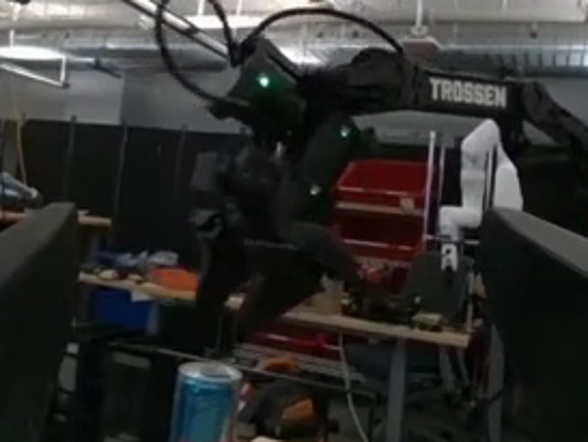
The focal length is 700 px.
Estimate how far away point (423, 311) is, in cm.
294.1
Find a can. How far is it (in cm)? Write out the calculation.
Position in the image: (210, 378)
Endpoints: (171, 431), (231, 437)
Size in the image = √((231 − 171)² + (437 − 431)²) = 60 px
True size ≈ 4.5 cm
Distance = focal length × true size / size in the image = 700 × 4.5 / 60 = 52.5 cm
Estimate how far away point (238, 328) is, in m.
0.517
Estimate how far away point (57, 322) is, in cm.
9.0
